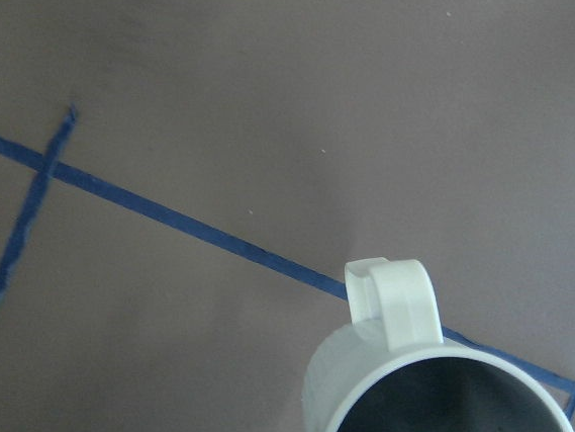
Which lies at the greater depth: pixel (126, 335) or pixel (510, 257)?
pixel (510, 257)
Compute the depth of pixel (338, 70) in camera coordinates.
0.299 m
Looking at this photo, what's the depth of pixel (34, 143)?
0.270 m
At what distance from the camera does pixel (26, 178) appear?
0.270 m
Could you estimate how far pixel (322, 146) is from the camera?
0.302 m
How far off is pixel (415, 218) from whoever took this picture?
0.318 m
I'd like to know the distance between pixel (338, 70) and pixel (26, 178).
0.198 m
